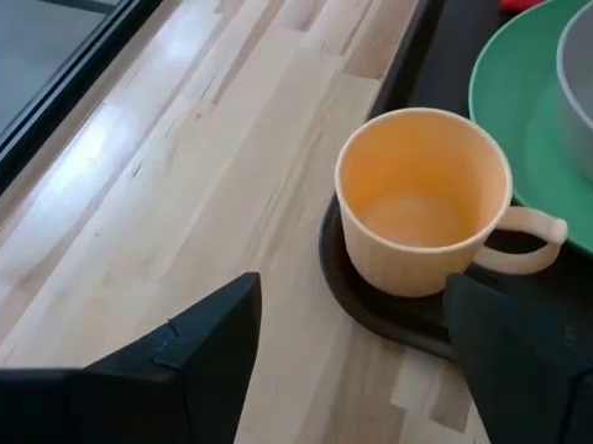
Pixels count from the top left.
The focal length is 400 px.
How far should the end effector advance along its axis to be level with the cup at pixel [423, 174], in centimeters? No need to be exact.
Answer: roughly 15 centimeters
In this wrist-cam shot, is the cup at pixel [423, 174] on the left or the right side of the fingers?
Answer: right
